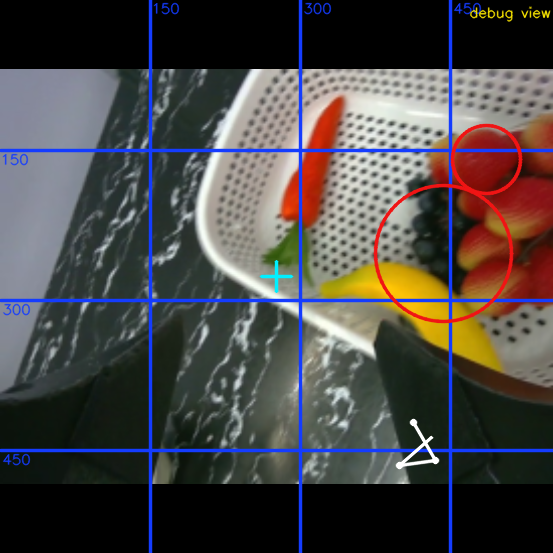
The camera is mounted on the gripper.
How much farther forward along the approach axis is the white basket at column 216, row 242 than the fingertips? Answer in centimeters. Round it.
16
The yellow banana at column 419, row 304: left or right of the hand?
right
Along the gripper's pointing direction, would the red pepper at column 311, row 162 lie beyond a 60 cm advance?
no
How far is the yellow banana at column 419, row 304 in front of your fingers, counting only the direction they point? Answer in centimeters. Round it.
6
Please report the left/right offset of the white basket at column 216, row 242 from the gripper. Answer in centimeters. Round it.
6 to the left
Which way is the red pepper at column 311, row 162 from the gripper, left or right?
right
